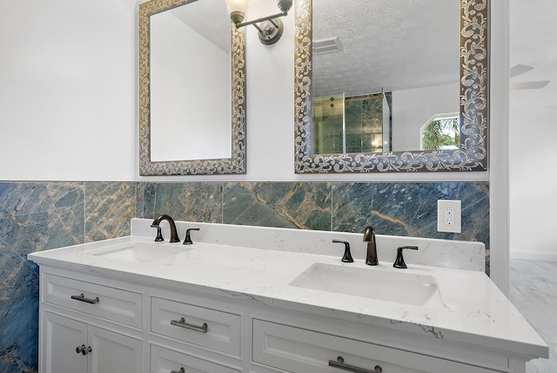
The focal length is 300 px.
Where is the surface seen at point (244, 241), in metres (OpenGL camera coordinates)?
(-0.18, -0.29, -1.57)

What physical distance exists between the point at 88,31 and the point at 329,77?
136cm

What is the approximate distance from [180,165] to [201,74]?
0.55m

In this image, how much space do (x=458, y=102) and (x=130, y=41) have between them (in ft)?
6.26

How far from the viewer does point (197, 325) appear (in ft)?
3.36

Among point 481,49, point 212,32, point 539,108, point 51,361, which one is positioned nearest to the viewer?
point 481,49

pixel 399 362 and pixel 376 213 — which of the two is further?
pixel 376 213

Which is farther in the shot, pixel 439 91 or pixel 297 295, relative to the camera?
pixel 439 91

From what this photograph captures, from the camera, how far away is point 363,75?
1.37 m

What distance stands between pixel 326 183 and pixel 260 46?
814mm

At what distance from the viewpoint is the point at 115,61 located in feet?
5.92

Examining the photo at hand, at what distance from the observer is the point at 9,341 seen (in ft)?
4.35

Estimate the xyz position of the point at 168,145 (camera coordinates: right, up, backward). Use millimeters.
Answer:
(-685, 252, -1853)

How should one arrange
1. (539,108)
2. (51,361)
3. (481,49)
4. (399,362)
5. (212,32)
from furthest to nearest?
(539,108) → (212,32) → (51,361) → (481,49) → (399,362)

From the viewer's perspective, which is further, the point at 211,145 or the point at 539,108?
the point at 539,108

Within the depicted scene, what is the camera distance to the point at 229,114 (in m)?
1.65

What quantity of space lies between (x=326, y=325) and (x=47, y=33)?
6.00ft

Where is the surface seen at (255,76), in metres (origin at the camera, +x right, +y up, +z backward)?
(-0.12, 0.59, -1.60)

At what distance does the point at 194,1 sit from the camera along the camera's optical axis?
5.77 ft

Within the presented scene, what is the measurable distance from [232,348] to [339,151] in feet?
3.04

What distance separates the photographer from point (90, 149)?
5.47 ft

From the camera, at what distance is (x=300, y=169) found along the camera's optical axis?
1.47m

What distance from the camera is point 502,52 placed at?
3.73ft
